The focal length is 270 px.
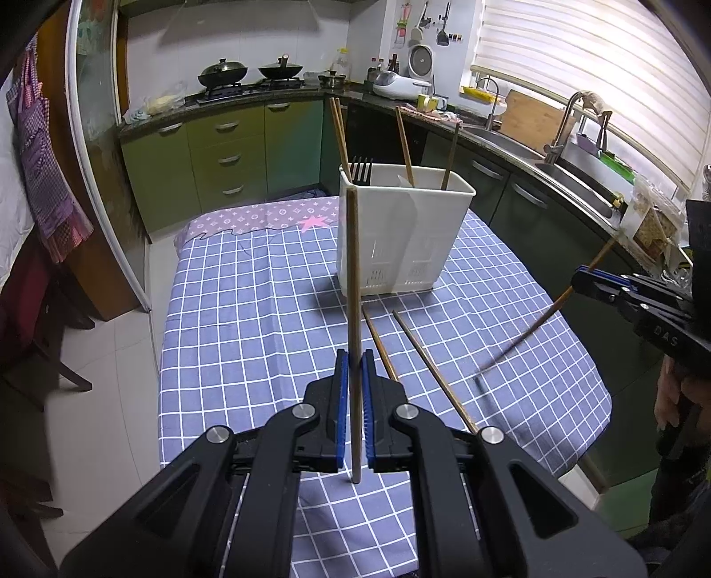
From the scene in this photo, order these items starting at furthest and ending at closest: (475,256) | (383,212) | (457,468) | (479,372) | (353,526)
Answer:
1. (475,256)
2. (479,372)
3. (383,212)
4. (353,526)
5. (457,468)

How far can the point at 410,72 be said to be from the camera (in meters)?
1.339

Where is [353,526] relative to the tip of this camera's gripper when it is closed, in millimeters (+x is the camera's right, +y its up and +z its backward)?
(1, -172, -44)

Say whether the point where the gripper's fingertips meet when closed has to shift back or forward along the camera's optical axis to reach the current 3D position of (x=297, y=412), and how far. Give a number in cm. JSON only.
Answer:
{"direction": "back", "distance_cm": 5.2}

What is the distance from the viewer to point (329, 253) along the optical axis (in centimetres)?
41.5

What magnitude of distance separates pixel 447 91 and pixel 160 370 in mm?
1846

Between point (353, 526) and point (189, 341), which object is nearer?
point (353, 526)

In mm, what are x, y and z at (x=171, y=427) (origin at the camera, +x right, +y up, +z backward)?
(-189, -141, -211)

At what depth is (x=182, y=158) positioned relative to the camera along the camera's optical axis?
1218mm

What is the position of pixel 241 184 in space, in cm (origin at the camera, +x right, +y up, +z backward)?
(-72.9, 69.9, -158.8)

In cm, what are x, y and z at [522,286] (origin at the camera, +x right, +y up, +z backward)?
(29.5, 0.8, -41.3)

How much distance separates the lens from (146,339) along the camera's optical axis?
1.008 m

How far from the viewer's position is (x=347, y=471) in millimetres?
213

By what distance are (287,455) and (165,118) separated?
5.480ft

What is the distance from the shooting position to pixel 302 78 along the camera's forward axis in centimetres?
165.5

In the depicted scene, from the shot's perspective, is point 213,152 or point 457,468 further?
point 213,152

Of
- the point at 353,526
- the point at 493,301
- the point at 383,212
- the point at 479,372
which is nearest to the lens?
the point at 353,526

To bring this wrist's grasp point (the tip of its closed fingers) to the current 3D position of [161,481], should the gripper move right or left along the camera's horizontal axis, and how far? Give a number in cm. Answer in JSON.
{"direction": "left", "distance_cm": 4.9}

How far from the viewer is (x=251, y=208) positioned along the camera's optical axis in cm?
48.4

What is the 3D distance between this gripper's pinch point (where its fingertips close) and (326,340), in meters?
0.184

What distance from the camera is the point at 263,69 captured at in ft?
4.252

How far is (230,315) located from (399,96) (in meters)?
1.536

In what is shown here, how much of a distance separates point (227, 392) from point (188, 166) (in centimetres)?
156.7

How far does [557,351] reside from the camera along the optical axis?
1.065 ft

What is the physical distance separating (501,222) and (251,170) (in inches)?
58.33

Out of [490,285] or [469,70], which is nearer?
[490,285]

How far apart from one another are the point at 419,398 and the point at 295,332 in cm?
15.9
